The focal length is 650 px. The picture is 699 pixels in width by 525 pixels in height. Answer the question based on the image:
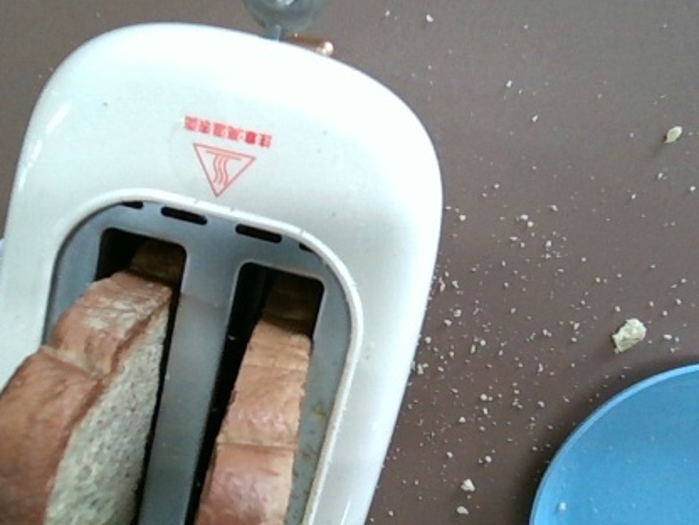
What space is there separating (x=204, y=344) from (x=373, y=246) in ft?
0.192

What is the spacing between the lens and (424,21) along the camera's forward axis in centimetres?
32.6

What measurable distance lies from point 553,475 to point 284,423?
248mm

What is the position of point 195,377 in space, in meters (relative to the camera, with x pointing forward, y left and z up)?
(0.194, 0.047, -0.035)

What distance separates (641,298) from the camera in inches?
13.71

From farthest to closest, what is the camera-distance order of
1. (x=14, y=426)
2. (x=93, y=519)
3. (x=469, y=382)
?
(x=469, y=382) > (x=93, y=519) > (x=14, y=426)

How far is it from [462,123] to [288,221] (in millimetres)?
179

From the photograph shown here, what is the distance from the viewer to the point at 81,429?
0.445 ft

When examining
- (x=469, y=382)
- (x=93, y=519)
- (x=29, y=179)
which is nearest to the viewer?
(x=93, y=519)

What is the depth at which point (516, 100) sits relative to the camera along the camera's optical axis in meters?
0.332

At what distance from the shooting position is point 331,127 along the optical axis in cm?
17.8

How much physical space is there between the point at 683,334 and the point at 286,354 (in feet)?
0.866

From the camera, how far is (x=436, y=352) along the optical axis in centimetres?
35.4

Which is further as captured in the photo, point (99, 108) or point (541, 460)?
point (541, 460)

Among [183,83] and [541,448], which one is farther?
[541,448]

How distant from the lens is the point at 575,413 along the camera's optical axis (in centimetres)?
35.9

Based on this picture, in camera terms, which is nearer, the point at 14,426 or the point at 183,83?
the point at 14,426

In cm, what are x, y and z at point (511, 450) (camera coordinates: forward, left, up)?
(36.3, -9.2, -10.6)

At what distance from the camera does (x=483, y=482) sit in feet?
1.201

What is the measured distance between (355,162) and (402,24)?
174 mm

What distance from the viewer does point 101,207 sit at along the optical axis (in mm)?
180

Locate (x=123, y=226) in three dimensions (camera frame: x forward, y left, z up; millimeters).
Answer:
(187, 65, 10)

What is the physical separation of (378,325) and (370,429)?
3.3 cm
